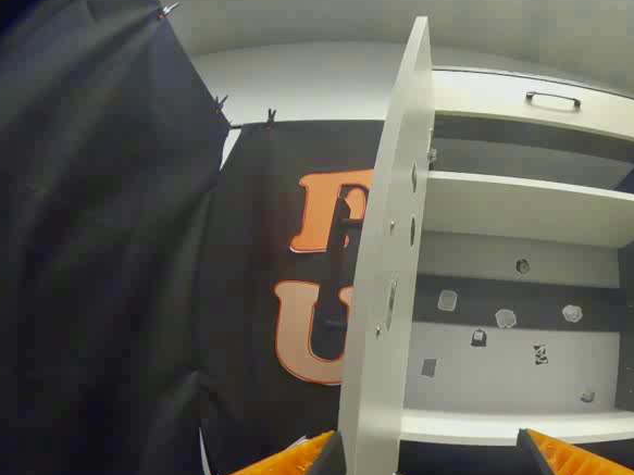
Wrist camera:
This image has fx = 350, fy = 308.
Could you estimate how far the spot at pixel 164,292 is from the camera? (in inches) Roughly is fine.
Close to 36 in.
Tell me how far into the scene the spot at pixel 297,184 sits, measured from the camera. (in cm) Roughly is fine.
Roughly 119 cm from the viewpoint.
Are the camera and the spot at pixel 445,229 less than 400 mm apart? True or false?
False.
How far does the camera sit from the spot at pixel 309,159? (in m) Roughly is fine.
1.22 m.
